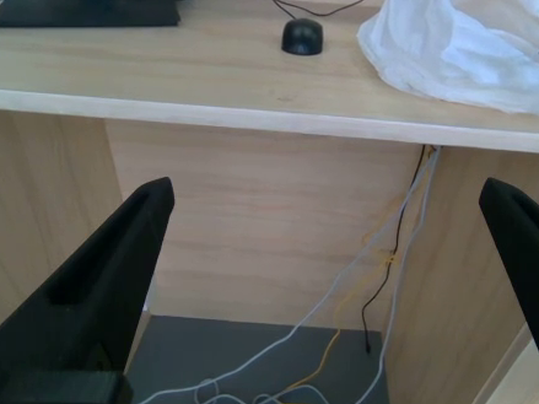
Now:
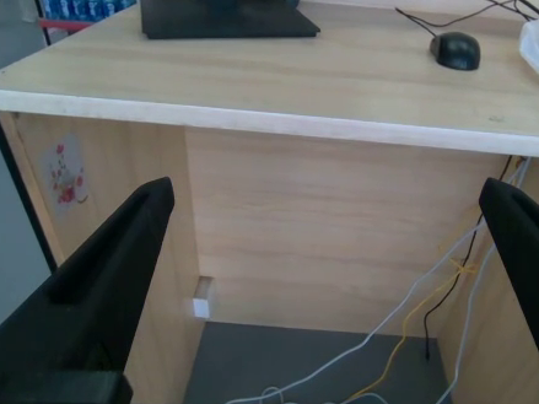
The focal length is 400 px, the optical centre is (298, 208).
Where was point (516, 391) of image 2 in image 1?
[428, 381]
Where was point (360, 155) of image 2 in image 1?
[274, 147]
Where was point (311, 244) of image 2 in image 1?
[240, 237]
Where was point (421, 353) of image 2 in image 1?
[363, 346]
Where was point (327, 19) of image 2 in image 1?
[197, 10]
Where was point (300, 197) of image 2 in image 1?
[222, 189]
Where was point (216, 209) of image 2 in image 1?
hidden
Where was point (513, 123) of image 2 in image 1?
[277, 103]
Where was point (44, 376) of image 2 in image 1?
on the gripper
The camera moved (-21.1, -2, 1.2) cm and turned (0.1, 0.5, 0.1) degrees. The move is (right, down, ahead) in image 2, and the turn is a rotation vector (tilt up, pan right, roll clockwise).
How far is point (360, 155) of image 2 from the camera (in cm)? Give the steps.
In image 1: (274, 147)
Lens distortion: small
With the camera's turn undone = (274, 147) rotated by (-0.1, -0.5, -0.1) degrees = (270, 148)
Disparity in x = 270 - 360 = -90 px
Pixels from centre = 270 - 298 = -28 px
Depth = (focal length × move right - pixels from centre × move ahead) / disparity = (400 × (-21.1) - (-28) × 1.2) / (-90) = (-8440 - (-33.6)) / (-90) = -8406.4 / (-90) = 93.4 cm
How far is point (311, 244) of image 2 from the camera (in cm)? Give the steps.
In image 1: (240, 237)
Lens distortion: small
With the camera's turn undone = (240, 237) rotated by (-0.1, -0.5, -0.1) degrees = (236, 238)
Disparity in x = 236 - 311 = -75 px
Pixels from centre = 236 - 298 = -62 px
Depth = (focal length × move right - pixels from centre × move ahead) / disparity = (400 × (-21.1) - (-62) × 1.2) / (-75) = (-8440 - (-74.4)) / (-75) = -8365.6 / (-75) = 111.5 cm
